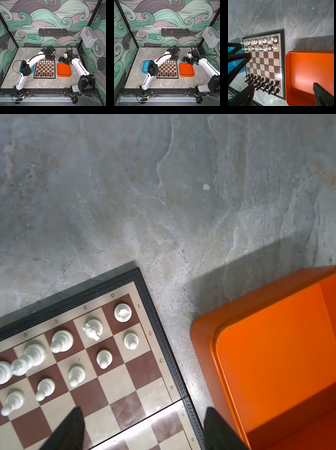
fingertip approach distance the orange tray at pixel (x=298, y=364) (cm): 13.9
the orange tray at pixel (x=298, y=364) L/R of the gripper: right
